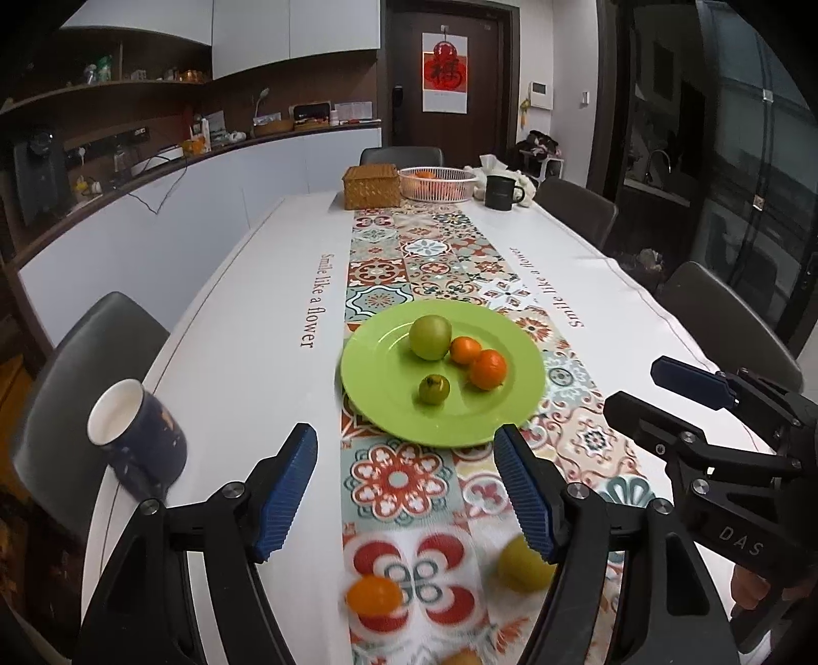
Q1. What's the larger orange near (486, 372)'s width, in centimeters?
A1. 4 cm.

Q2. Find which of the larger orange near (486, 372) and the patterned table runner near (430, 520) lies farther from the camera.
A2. The larger orange.

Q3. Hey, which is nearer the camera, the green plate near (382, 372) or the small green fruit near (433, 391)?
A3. The small green fruit.

